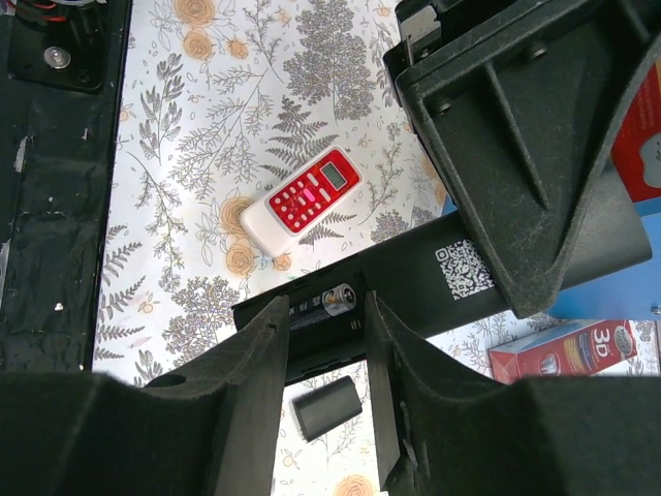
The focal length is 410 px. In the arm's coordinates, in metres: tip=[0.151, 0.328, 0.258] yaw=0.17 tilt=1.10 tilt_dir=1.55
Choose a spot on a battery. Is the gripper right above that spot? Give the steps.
Battery: pixel (338, 300)
Going straight down, the gripper lands at: (327, 304)
Error right in the image: about 0.002 m
Error up in the image: about 0.002 m
Image right, in the arm's axes = (cos(yaw), sin(yaw)) = (cos(0.17), sin(0.17)) = (0.986, 0.169)
Image up, in the arm's axes = (-sin(yaw), cos(yaw)) = (-0.169, 0.986)
Move = error right * image right + error up * image up = 0.002 * (0.986, 0.169) + 0.002 * (-0.169, 0.986) = (0.002, 0.002) m
Target = tip + move = (0.151, 0.328) + (0.002, 0.002) = (0.153, 0.330) m
Distance to move = sqrt(0.002^2 + 0.002^2) = 0.003 m
Lined up (within 0.02 m)? 0.003 < 0.02, so yes
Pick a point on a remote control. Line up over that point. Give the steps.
Remote control: pixel (276, 221)
Going straight down, the gripper lands at: (327, 304)
Error right in the image: about 0.030 m (measured parallel to the ground, though from here the point appears left of the landing spot)
Error up in the image: about 0.090 m
Image right, in the arm's axes = (cos(yaw), sin(yaw)) = (cos(0.17), sin(0.17)) = (0.986, 0.169)
Image up, in the arm's axes = (-sin(yaw), cos(yaw)) = (-0.169, 0.986)
Move = error right * image right + error up * image up = 0.030 * (0.986, 0.169) + 0.090 * (-0.169, 0.986) = (0.014, 0.094) m
Target = tip + move = (0.151, 0.328) + (0.014, 0.094) = (0.165, 0.422) m
Distance to move = sqrt(0.014^2 + 0.094^2) = 0.095 m
Already lined up (within 0.02 m)? 0.095 >= 0.02, so no
